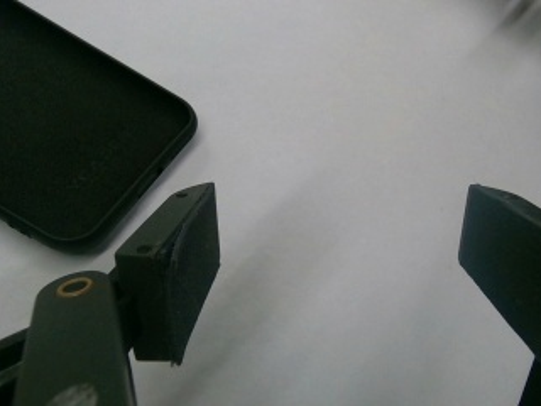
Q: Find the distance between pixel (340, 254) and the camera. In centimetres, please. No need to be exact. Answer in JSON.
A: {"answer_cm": 16}
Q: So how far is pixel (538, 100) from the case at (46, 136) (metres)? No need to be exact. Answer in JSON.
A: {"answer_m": 0.29}
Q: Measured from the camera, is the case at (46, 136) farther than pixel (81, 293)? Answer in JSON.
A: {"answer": true}
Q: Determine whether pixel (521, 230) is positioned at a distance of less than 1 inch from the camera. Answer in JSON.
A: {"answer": false}
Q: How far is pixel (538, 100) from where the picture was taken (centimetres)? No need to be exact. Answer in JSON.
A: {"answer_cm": 23}
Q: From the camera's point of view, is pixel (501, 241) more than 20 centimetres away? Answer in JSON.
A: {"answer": false}
